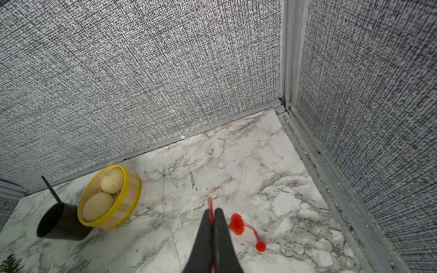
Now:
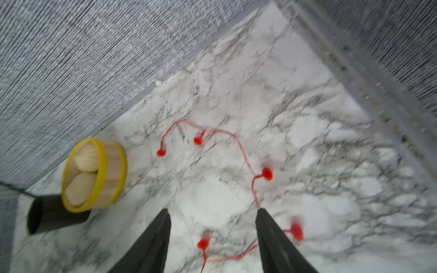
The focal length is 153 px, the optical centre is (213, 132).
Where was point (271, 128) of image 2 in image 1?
[261, 195]
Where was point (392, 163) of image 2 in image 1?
[340, 243]
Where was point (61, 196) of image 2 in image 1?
[77, 208]
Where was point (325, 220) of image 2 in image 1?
out of view
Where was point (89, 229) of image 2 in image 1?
[82, 249]
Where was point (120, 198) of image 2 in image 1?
[124, 224]
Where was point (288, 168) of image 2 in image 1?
[269, 230]
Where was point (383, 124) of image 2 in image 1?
[337, 213]
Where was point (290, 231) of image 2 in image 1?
out of view
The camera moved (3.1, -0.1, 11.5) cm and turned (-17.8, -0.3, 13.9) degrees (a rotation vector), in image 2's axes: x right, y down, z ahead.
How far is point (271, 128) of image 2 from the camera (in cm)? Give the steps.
Same point in image 1: (261, 195)
Lens distortion: small
Without the rotation = (261, 195) rotated by (17.8, 0.3, -13.9) degrees = (266, 132)
Disparity in x = 266 − 271 = -5 px, too small to triangulate
Depth by eye ≈ 26.5 cm
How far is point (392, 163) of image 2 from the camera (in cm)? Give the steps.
Same point in image 1: (340, 243)
Lens distortion: small, but non-square pixels can throw off triangulation
Depth by eye ≈ 19.4 cm
